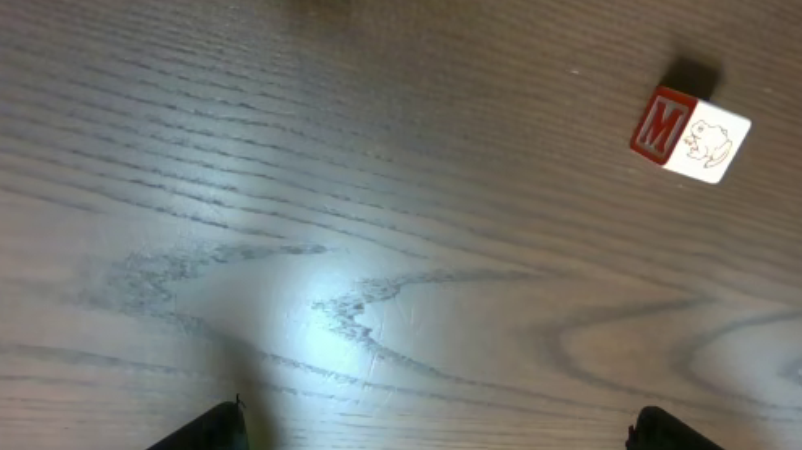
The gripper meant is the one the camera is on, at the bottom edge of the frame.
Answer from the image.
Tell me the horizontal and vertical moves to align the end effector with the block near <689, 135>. right 4.0 in, up 0.8 in
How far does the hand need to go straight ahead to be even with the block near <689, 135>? 5.6 in
